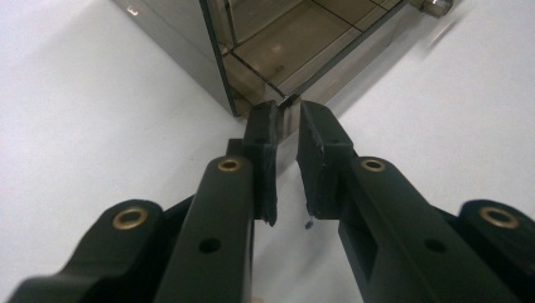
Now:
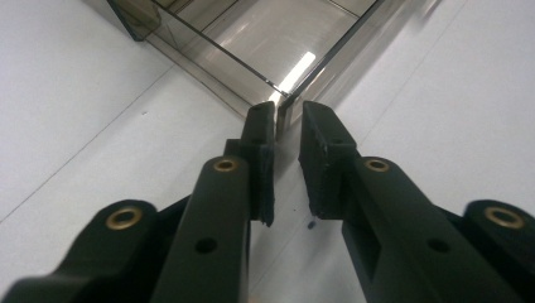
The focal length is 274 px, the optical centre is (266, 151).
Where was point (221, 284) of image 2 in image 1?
on the gripper
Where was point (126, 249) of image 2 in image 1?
on the gripper
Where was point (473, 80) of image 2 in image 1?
out of view
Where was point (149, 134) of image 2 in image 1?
hidden
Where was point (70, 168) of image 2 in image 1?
hidden
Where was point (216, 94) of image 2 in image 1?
hidden
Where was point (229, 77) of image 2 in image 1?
hidden
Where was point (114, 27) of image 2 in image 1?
[209, 94]
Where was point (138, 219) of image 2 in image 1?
on the gripper
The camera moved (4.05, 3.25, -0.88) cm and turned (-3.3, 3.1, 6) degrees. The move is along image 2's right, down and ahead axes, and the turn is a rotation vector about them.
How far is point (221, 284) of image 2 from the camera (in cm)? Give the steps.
In image 1: it moves with the camera, so can't triangulate
Depth by eye ≈ 4.3 cm
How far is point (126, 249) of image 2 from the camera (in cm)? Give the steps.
In image 1: it moves with the camera, so can't triangulate
Depth by eye ≈ 5.2 cm
